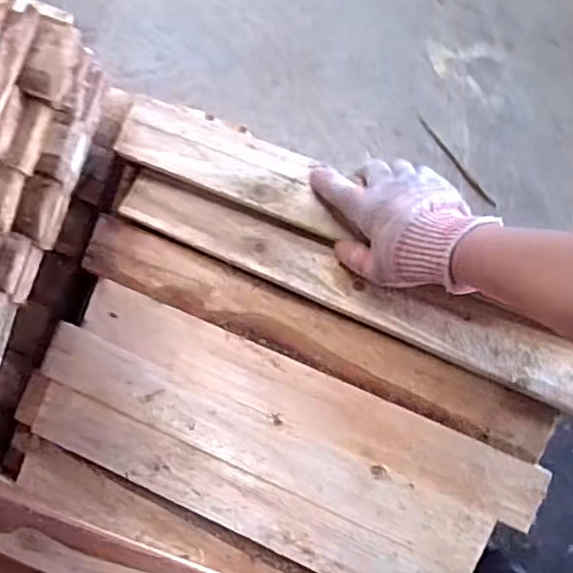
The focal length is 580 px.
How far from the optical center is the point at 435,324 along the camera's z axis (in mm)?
543

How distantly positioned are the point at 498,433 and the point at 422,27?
2.088 metres

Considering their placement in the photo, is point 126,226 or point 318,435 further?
point 126,226

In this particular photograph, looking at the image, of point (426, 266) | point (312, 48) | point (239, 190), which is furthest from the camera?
point (312, 48)

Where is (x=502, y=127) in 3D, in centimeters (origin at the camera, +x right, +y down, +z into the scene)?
(80.3, -55.2, 227.6)

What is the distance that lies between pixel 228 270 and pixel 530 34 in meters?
2.066

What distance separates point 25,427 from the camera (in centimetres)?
63.7

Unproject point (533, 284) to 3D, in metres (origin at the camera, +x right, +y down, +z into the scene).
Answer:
(0.172, 0.003, 0.406)

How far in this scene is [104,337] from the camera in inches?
24.27

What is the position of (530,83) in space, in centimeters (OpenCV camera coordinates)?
(88.1, -69.2, 224.0)

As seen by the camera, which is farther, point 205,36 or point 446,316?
point 205,36

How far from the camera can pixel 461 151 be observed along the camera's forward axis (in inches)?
87.14

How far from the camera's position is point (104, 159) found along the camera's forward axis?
66.8 centimetres

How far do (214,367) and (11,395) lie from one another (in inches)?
10.07

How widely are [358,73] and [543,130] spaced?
69.8 centimetres

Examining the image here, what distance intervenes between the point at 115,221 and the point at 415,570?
465mm

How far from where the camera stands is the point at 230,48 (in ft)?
7.926

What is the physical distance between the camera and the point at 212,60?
241.8 centimetres

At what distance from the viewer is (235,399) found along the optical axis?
0.577 metres

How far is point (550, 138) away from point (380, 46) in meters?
0.700

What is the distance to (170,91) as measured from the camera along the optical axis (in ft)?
7.921

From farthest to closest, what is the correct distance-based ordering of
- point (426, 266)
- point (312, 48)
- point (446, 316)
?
point (312, 48) → point (446, 316) → point (426, 266)

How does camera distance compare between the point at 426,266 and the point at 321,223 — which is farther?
the point at 321,223
